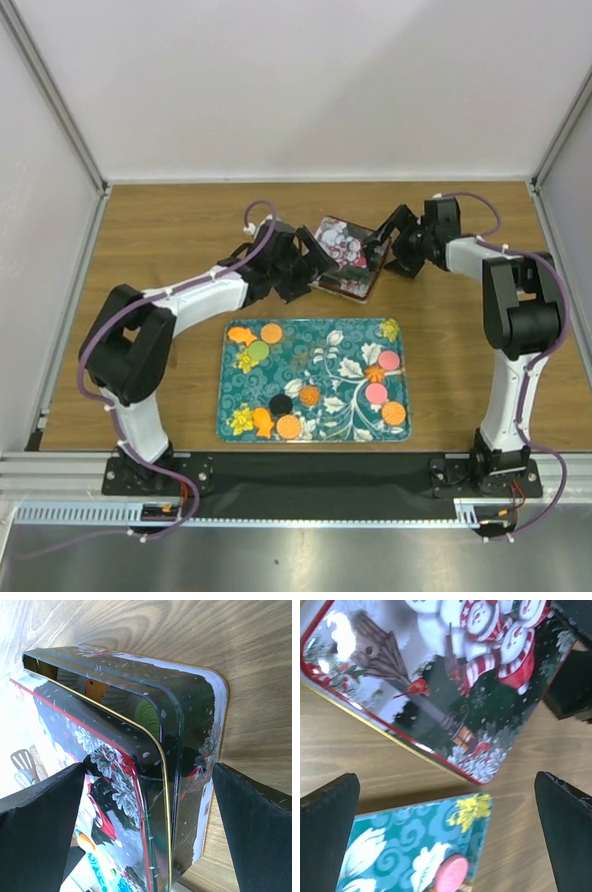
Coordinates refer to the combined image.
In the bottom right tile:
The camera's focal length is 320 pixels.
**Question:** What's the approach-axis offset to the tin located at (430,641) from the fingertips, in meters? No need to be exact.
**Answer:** It's 0.05 meters.

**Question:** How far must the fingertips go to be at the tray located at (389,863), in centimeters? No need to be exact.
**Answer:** Distance is 16 centimeters.

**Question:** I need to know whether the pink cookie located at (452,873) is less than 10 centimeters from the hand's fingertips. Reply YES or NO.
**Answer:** NO

